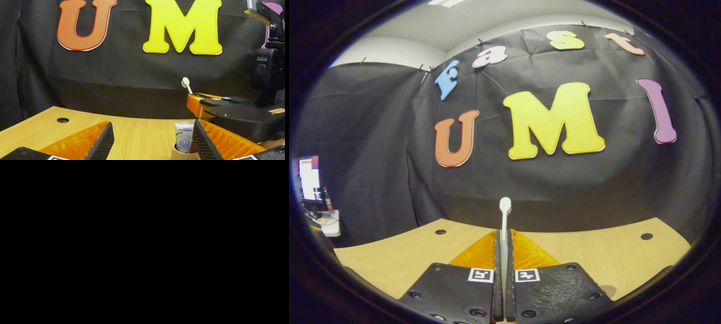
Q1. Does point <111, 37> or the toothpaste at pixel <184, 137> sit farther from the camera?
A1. Point <111, 37>

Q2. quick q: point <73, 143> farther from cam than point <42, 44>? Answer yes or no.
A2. No

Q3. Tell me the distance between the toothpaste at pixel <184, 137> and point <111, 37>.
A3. 535 mm

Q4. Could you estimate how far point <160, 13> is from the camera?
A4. 639 mm

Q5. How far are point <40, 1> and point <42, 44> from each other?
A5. 254 mm

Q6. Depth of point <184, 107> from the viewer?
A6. 688 mm

